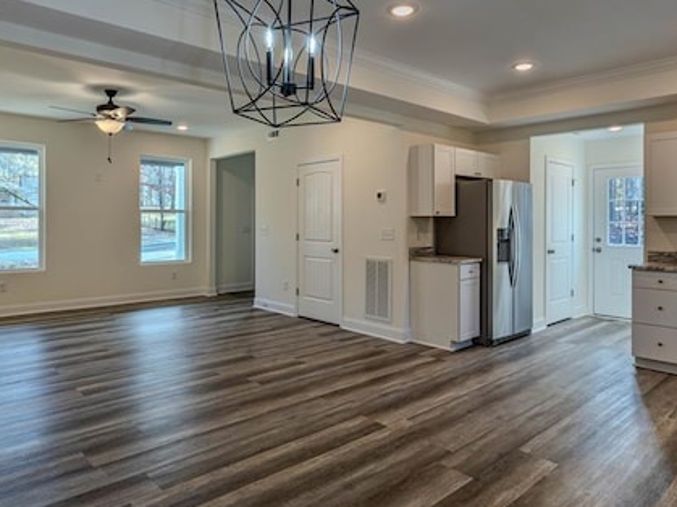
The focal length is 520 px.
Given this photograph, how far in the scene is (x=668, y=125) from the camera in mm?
4773

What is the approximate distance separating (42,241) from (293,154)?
3.60 metres

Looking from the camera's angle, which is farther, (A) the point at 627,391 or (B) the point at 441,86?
(B) the point at 441,86

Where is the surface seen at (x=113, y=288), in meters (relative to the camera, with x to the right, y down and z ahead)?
(-3.33, 0.50, 7.71)

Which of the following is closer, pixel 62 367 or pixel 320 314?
pixel 62 367

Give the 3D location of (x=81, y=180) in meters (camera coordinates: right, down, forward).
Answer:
(-3.65, -1.05, 7.28)

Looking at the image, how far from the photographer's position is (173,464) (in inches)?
111

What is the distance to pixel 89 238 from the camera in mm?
7428

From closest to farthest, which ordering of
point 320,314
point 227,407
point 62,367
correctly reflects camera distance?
point 227,407
point 62,367
point 320,314

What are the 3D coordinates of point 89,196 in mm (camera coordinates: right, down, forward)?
(-3577, -831, 7384)

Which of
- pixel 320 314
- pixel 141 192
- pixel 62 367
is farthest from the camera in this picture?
pixel 141 192

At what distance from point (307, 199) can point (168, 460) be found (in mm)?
4334

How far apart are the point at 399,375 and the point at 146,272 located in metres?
5.10

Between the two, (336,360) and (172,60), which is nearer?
(172,60)

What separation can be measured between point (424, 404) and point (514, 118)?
3.28m

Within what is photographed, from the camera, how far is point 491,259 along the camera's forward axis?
5.33m

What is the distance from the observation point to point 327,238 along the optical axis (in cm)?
653

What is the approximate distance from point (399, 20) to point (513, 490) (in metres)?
2.89

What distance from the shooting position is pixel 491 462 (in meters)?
2.91

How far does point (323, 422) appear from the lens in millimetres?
3415

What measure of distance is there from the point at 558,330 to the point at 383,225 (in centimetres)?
243

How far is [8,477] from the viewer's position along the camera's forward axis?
267 cm

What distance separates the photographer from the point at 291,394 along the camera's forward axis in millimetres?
3922
